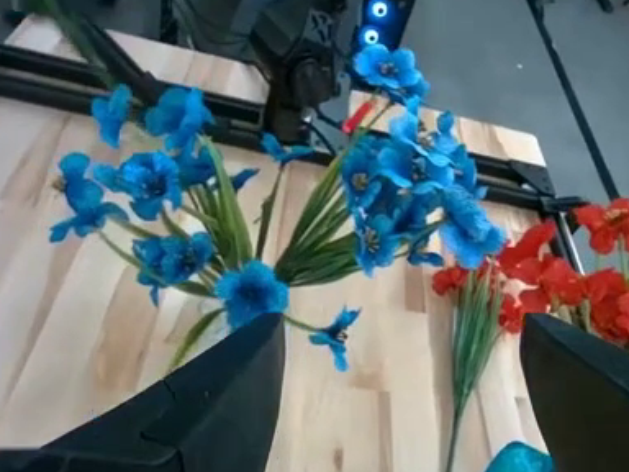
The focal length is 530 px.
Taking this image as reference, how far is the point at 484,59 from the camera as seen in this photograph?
2888 mm

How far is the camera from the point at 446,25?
121.66 inches

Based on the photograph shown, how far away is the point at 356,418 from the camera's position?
46.8 centimetres

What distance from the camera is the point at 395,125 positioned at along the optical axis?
25.0cm

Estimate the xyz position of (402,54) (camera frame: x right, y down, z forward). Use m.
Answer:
(0.047, -0.096, 0.281)

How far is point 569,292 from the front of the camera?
0.26m

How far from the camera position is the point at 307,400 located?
47.2cm

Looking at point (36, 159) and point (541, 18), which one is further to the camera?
point (541, 18)

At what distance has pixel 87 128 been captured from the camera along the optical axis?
2.112 feet

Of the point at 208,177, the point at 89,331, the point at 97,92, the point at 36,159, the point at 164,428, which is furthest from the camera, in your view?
the point at 97,92

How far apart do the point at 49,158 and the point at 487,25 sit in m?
3.19

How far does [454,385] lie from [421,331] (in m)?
0.07

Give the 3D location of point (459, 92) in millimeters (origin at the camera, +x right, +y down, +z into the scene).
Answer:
(720, -708, 2596)

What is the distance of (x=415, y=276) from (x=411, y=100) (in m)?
0.35

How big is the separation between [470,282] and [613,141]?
8.244 ft

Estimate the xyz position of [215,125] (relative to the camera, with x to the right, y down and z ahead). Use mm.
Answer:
(-118, -133, 663)

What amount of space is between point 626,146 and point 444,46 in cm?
109.9

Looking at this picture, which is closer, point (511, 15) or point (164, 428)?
point (164, 428)

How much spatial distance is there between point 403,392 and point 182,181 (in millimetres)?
320

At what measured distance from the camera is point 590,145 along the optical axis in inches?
99.81

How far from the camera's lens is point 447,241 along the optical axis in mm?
251

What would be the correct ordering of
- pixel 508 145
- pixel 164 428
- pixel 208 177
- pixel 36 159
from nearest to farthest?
pixel 164 428, pixel 208 177, pixel 36 159, pixel 508 145

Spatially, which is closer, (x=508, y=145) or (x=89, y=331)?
(x=89, y=331)
